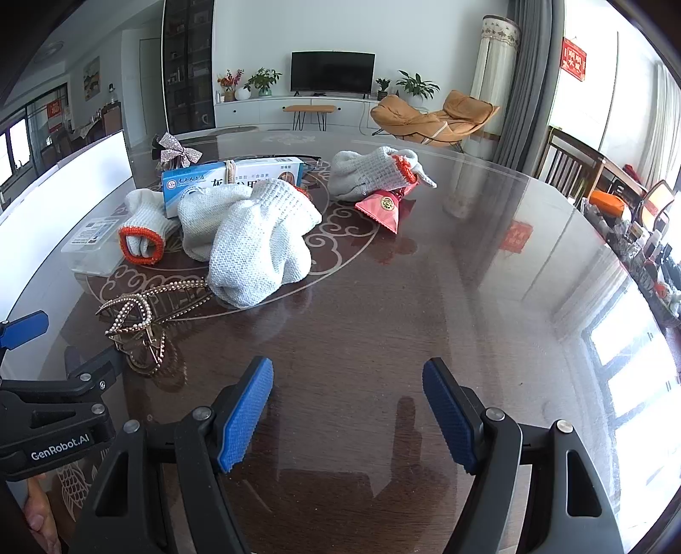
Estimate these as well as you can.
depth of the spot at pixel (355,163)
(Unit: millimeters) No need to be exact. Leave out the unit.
228
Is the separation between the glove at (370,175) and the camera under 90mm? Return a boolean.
false
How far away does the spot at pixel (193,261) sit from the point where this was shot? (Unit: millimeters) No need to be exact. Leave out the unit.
186
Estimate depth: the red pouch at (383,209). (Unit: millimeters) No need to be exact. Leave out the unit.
223
